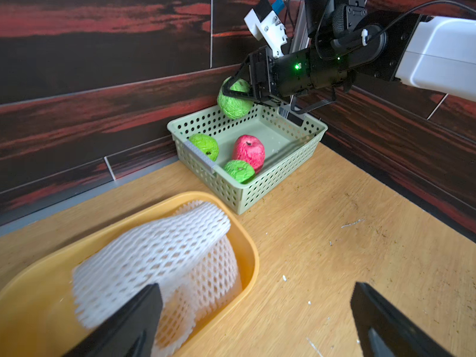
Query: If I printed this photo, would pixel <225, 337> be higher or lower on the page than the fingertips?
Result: Lower.
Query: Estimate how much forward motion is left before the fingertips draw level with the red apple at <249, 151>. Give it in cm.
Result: ~30 cm.
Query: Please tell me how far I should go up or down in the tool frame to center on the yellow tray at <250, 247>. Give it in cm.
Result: 10 cm down.
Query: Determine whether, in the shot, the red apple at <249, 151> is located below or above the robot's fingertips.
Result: Above.
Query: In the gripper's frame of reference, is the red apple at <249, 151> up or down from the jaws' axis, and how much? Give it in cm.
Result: 4 cm down.
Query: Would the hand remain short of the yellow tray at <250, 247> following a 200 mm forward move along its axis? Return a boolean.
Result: False
